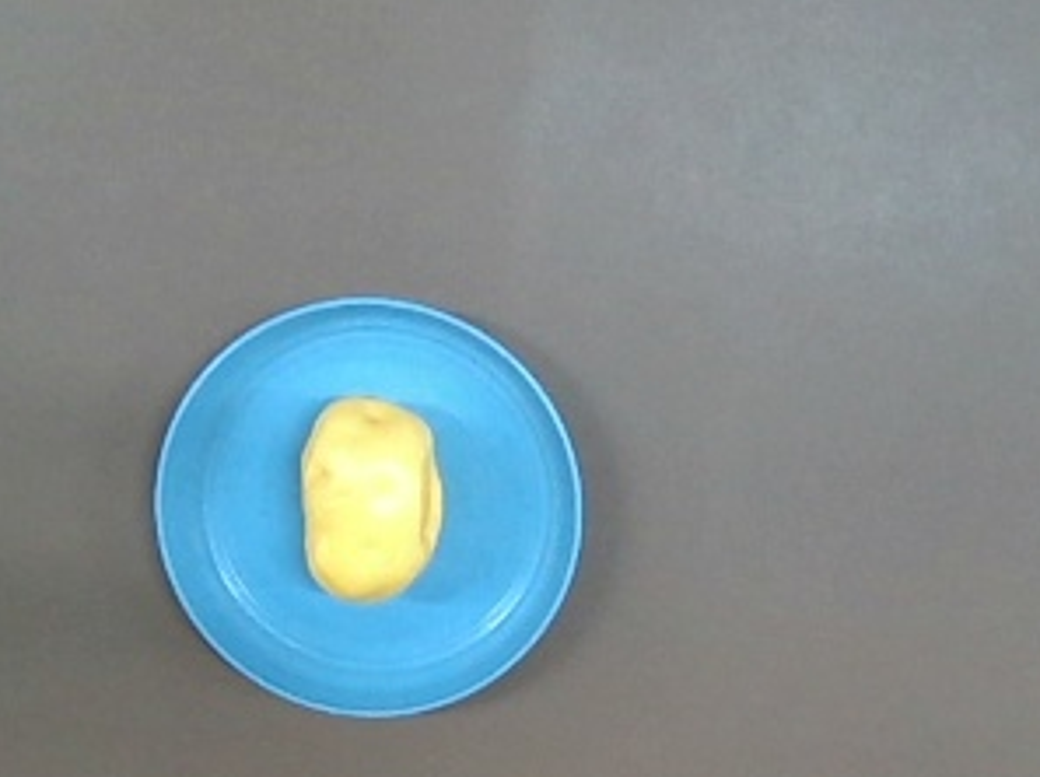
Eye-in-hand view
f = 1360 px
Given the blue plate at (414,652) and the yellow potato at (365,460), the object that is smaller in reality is the yellow potato.
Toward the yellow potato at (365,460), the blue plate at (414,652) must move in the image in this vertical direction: up.
